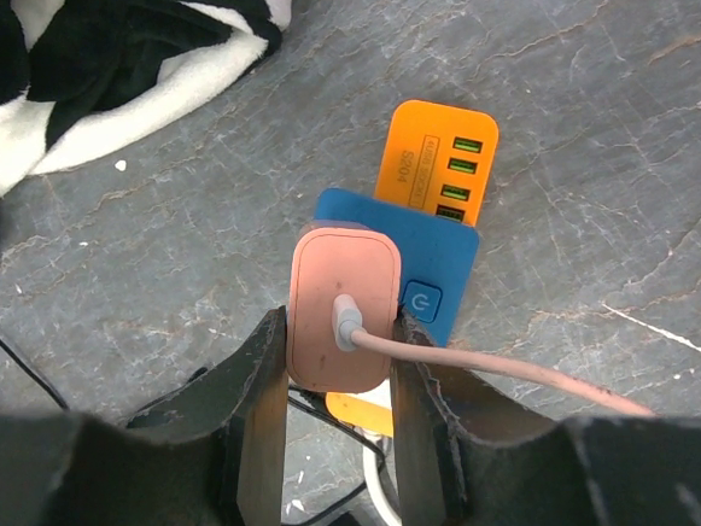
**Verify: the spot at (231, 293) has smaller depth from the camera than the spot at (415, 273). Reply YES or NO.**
NO

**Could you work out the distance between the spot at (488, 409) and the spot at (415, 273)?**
10.6 cm

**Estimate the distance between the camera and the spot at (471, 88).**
25.9 cm

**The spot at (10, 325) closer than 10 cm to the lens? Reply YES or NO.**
NO

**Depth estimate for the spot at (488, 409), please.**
7.8 cm

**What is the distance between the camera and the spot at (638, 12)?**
24.0 cm

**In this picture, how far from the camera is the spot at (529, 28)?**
25.1 cm

